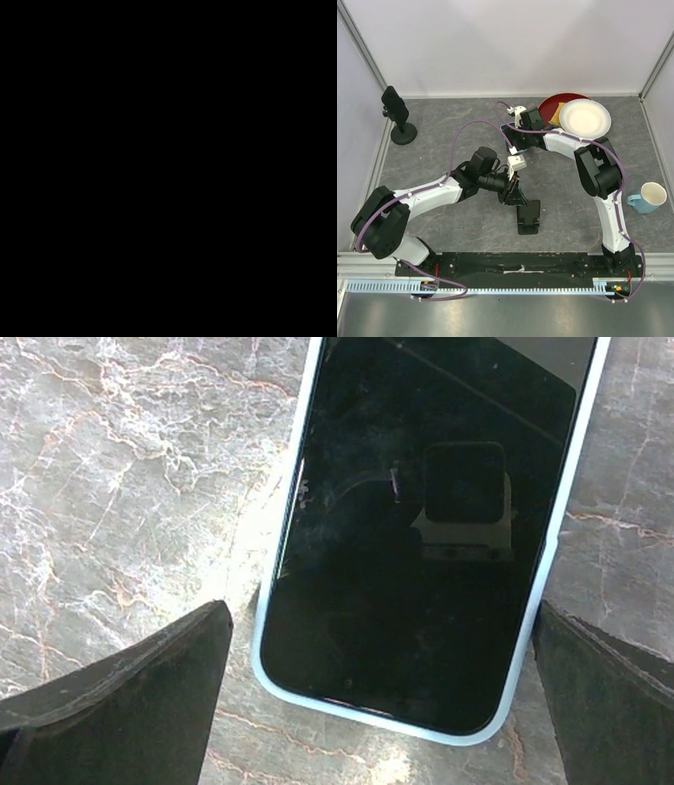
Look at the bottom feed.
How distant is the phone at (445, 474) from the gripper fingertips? I'd put it at 4.3 cm.
